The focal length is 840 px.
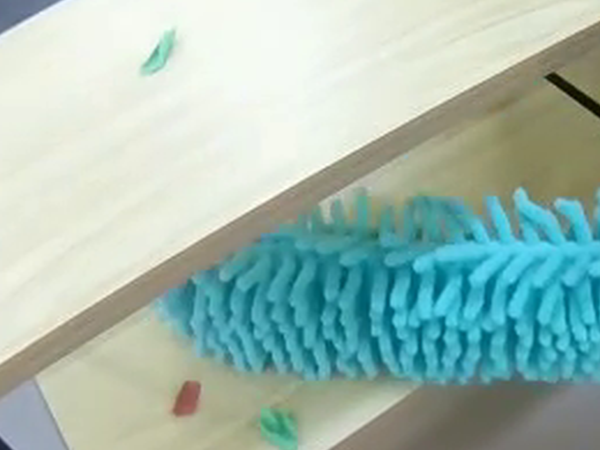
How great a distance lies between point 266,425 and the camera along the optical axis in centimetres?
43.8

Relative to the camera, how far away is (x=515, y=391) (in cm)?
59.7

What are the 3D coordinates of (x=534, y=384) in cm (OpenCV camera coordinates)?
(17.2, 11.8, 59.6)

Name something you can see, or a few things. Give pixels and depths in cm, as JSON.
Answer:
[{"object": "scraps", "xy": [278, 432], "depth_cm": 43.3}]

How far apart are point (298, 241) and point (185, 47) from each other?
0.11 m

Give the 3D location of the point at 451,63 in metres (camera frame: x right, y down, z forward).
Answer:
(0.058, -0.064, 0.324)

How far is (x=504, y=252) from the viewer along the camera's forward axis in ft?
1.23

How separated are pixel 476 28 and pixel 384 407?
20.5 centimetres

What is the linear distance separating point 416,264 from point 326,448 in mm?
112

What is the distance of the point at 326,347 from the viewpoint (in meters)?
0.42

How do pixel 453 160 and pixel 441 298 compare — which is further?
pixel 453 160

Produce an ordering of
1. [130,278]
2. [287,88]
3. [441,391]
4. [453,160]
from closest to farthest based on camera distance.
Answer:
[130,278]
[287,88]
[453,160]
[441,391]

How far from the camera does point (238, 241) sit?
11.75 inches

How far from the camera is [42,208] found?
1.033ft

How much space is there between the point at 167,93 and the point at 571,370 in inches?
8.76

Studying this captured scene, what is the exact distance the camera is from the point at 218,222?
0.29 meters

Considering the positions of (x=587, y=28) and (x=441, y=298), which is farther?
(x=441, y=298)

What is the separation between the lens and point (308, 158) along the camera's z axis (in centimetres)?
30.4
